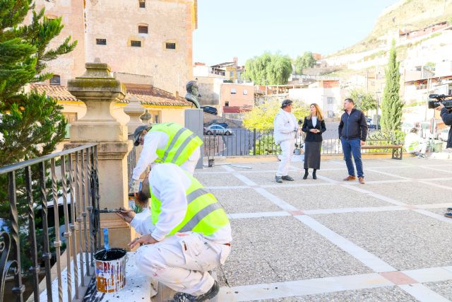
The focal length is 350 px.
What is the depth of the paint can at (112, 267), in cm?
231.6
